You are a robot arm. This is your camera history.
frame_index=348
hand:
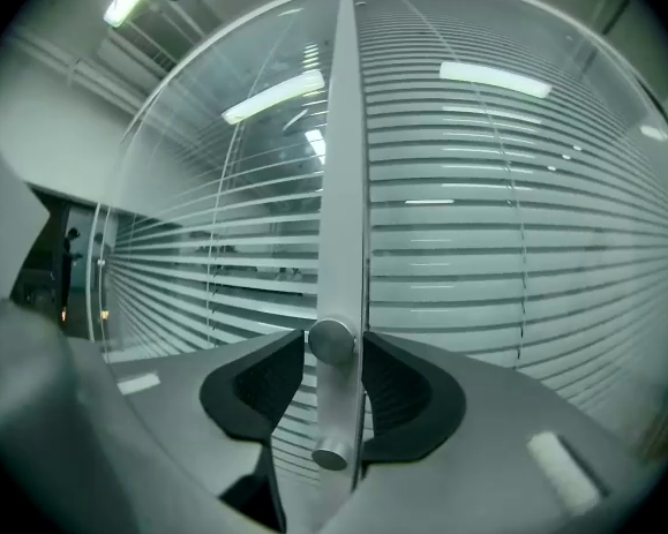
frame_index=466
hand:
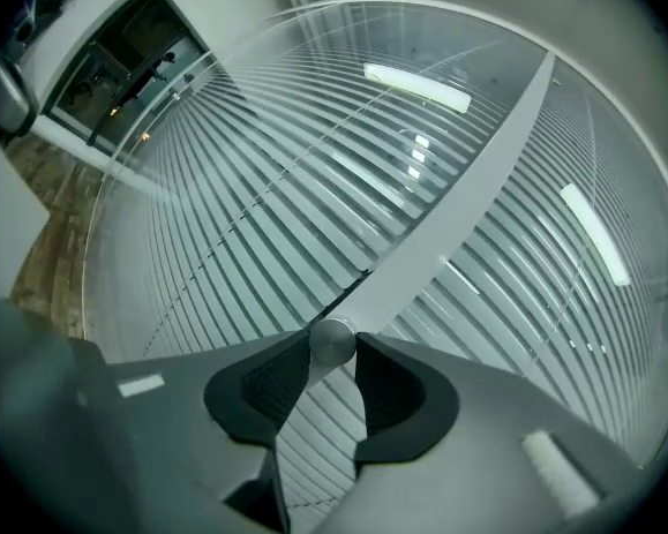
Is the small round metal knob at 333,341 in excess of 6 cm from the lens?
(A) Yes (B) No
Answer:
(A)
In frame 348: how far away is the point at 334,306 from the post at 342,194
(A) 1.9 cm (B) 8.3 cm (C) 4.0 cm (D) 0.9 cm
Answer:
(B)
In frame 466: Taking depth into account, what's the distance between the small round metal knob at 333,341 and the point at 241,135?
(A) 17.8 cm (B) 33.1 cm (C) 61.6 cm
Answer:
(B)
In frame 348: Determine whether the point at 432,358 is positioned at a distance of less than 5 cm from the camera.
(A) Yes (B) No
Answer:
(B)
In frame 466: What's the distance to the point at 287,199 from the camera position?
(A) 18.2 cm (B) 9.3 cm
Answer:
(A)
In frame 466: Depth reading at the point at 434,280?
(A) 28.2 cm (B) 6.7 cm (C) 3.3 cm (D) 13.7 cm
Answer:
(D)
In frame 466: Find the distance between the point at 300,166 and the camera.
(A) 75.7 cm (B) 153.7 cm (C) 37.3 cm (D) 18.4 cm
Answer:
(D)
